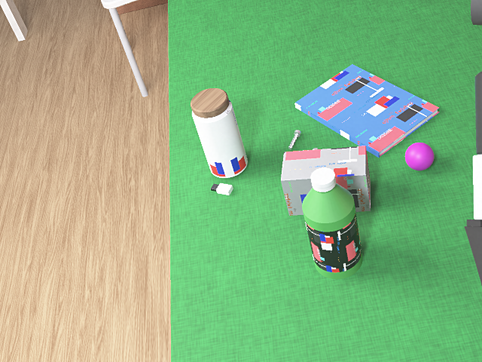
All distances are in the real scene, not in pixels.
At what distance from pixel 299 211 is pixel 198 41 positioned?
56.4cm

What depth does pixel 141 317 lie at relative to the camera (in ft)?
7.234

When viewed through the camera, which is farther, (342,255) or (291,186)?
(291,186)

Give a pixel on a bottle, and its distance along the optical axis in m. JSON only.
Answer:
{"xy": [332, 226], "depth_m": 0.902}

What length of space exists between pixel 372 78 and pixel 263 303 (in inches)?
19.32

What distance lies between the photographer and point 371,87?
4.071 feet

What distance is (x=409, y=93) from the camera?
3.962 feet

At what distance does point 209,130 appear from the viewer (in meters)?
1.093

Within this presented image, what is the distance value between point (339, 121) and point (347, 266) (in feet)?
1.049

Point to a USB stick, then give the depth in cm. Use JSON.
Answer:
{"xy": [222, 188], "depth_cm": 114.0}

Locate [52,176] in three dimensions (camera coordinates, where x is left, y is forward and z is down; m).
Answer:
(0.741, 2.803, -0.019)

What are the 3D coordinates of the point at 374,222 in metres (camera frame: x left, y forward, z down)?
(-0.194, 1.034, 0.059)

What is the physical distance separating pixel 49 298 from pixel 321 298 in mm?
1588

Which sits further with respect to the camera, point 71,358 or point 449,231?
point 71,358

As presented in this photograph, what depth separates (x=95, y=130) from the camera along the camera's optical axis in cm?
295.7

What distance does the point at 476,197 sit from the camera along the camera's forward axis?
0.621m

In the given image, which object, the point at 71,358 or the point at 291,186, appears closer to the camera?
the point at 291,186

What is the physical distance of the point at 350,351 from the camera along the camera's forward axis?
89.1cm

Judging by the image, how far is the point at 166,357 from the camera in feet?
6.831
